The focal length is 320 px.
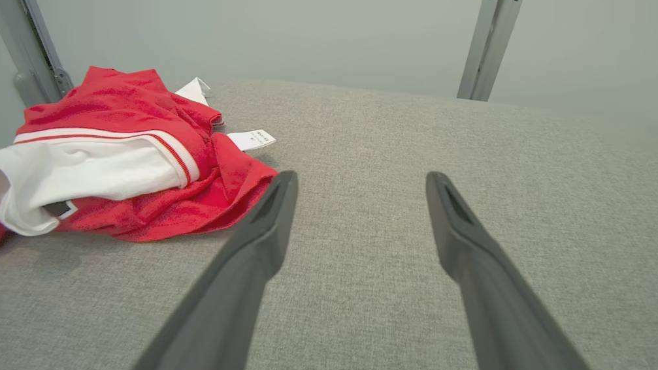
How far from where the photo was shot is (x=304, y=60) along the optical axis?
710 mm

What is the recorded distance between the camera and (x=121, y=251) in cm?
21.9

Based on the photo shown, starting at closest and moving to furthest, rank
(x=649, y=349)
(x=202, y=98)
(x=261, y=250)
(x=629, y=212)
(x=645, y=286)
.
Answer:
1. (x=261, y=250)
2. (x=649, y=349)
3. (x=645, y=286)
4. (x=629, y=212)
5. (x=202, y=98)

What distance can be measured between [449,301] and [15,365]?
238mm

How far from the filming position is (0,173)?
0.185 meters

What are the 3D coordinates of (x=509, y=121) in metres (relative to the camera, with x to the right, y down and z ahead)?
(0.223, -0.078, 0.369)

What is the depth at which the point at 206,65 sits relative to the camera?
2.454 ft

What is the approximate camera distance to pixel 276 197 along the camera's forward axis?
9.2 cm

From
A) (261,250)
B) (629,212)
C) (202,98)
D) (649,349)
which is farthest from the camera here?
(202,98)

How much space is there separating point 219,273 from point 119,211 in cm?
18.2

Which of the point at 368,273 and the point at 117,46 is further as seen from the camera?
the point at 117,46

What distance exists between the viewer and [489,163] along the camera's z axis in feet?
0.960

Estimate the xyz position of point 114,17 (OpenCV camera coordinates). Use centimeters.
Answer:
(-47.9, -37.6, 70.5)

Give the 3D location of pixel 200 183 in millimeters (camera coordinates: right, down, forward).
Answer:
(-96, -1, 246)

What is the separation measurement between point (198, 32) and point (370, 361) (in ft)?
2.470

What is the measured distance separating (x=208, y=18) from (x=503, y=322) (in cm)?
78.9

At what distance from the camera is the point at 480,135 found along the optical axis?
33.2 cm

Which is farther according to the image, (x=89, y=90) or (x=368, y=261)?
(x=89, y=90)

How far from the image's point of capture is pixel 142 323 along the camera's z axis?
0.186m

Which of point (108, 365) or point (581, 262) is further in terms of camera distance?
point (581, 262)

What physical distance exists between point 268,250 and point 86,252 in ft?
0.669

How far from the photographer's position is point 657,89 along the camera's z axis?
63.4 centimetres

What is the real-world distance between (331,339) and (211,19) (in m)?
0.719
